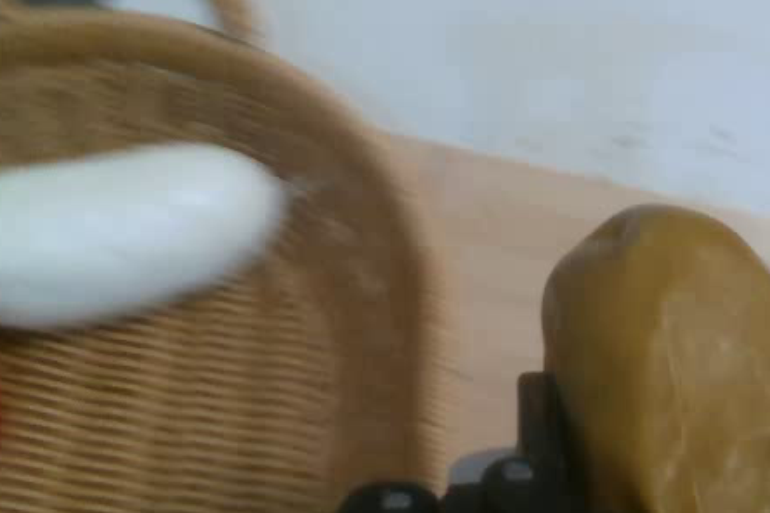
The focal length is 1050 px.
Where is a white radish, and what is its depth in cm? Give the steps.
Location: (104, 231)
Endpoints: (104, 153), (130, 314)
Size in the image = sqrt((130 - 104)^2 + (314 - 153)^2) = 163 px
Real size: about 6.1 cm
Depth = focal length * real size / size in the image = 1050 * 6.1 / 163 = 39.3 cm
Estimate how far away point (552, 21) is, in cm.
51.7
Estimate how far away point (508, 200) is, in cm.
46.2
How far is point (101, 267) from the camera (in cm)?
37.6
